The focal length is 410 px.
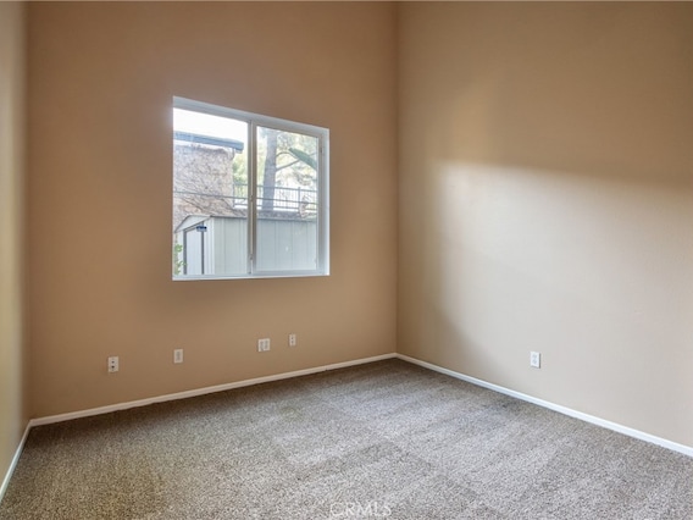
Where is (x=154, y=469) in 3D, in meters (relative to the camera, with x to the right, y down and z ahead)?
(-1.00, 1.09, 2.08)

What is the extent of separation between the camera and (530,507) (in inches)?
72.7

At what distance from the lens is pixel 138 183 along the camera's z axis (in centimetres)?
288

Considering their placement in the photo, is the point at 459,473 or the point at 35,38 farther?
the point at 35,38

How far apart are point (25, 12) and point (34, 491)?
270 centimetres

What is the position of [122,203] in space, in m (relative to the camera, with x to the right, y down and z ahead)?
(-1.59, -0.40, 2.83)

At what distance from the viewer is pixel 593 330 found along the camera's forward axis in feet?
9.02

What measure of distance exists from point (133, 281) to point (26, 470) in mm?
1257

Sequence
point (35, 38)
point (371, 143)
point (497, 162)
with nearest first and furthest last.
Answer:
point (35, 38) → point (497, 162) → point (371, 143)

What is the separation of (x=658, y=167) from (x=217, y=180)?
3013 mm

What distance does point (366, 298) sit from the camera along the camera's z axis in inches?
161

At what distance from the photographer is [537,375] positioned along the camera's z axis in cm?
306

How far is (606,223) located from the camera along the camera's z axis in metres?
2.67

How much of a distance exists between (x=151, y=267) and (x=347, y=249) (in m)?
1.77

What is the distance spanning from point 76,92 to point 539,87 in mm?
3210

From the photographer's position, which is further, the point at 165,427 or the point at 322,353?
the point at 322,353

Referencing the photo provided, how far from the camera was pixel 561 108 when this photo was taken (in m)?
2.86

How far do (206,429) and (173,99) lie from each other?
7.80 ft

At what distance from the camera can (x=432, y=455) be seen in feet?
7.46

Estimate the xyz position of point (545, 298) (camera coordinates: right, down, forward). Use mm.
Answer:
(1440, 278, 3001)

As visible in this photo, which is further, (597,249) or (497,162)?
(497,162)

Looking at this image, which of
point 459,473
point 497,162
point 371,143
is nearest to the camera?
point 459,473

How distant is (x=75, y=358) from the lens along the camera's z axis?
105 inches
